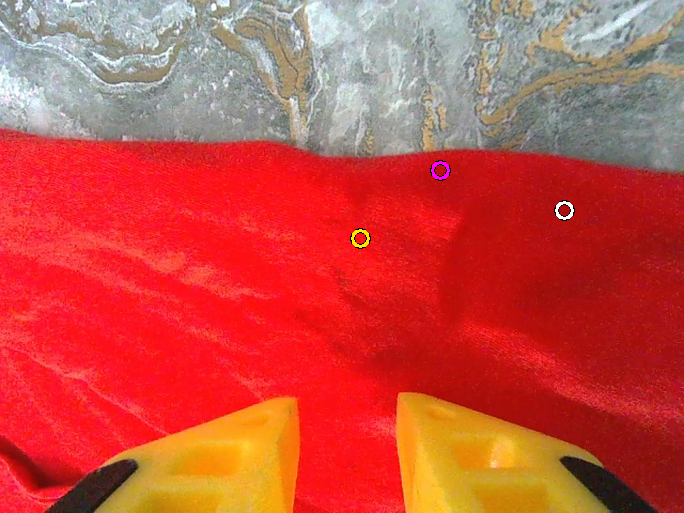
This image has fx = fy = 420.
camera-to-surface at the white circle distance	7.5 cm
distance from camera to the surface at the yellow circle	9.2 cm
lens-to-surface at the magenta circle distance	8.4 cm
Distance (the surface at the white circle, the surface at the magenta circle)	2.4 cm
